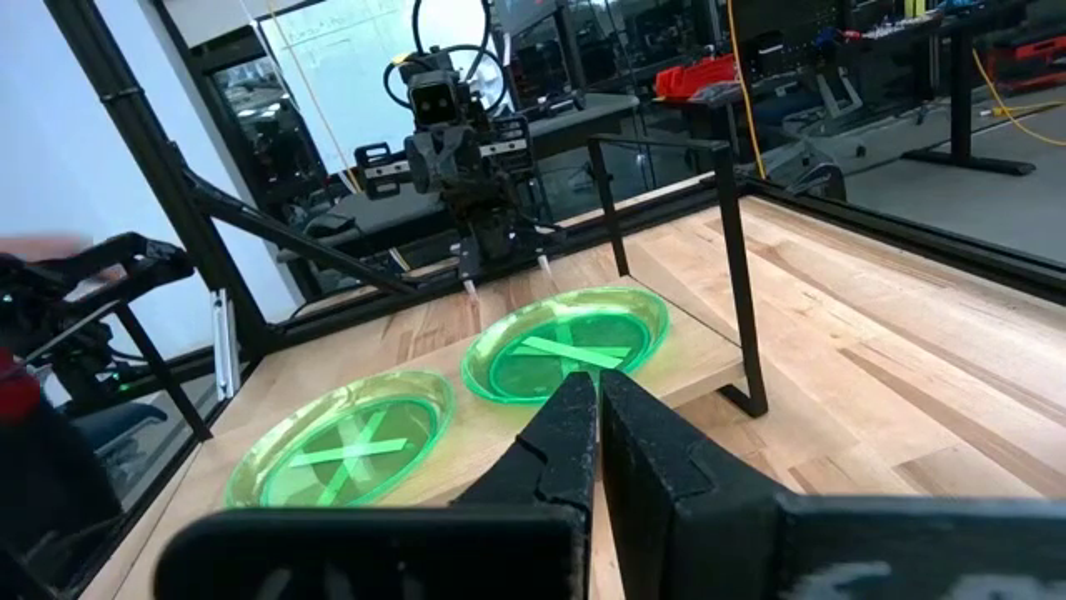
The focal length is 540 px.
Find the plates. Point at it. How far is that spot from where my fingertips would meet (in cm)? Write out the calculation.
Where the fingertips would meet: at (593, 394), depth ≈ 10.9 cm
Plates: at (567, 340), depth ≈ 42.6 cm
Ahead = object depth - fingertip depth = 42.6 - 10.9 = 31.7 cm
Right of the fingertips ≈ 1.0 cm
Down from the fingertips ≈ 1.2 cm
Straight-line distance = sqrt(ahead^2 + right^2 + down^2) = sqrt(31.7^2 + 1.0^2 + 1.2^2) = 31.7 cm
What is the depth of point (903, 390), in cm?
33.7
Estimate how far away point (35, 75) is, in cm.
236.6
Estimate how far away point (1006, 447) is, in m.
0.279
